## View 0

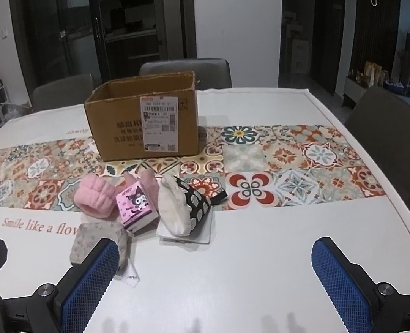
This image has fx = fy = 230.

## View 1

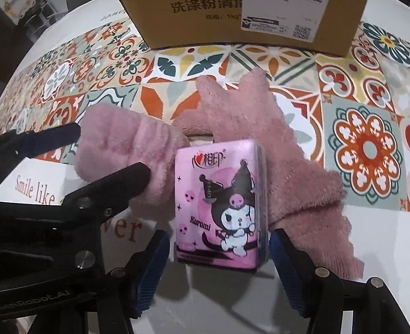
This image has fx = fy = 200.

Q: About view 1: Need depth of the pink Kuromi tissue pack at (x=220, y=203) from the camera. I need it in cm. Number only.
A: 10.2
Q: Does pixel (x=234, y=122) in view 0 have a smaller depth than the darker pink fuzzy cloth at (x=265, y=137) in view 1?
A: No
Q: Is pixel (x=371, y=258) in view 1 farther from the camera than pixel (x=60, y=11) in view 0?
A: No
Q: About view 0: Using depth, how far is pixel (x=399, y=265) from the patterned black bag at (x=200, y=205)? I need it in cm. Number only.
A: 34.4
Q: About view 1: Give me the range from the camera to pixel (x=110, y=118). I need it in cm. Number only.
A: 10.5
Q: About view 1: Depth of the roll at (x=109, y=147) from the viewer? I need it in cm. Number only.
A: 10.7
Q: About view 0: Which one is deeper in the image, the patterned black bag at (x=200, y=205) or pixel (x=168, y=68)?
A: pixel (x=168, y=68)
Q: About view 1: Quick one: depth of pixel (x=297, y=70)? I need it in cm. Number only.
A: 16.4
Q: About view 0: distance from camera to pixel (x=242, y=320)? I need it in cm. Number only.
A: 23.9
